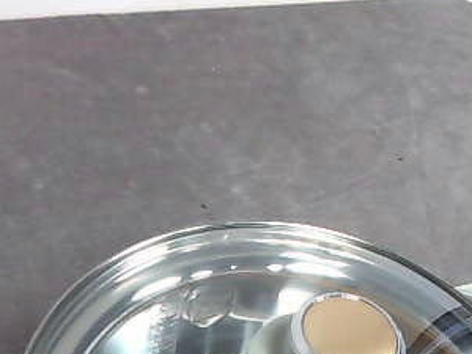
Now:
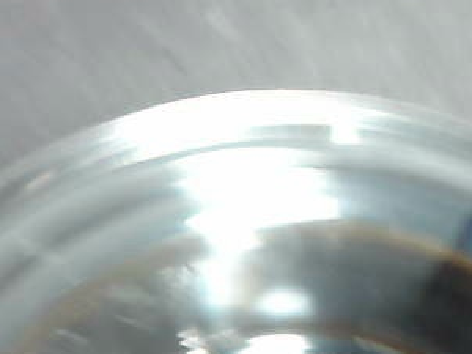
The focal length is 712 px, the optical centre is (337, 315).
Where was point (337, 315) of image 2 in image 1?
hidden
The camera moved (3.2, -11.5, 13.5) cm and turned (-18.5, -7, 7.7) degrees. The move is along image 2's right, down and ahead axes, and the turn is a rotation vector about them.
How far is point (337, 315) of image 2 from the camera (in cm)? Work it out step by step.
Same point in image 1: hidden, so can't triangulate
Estimated depth ≈ 19.6 cm
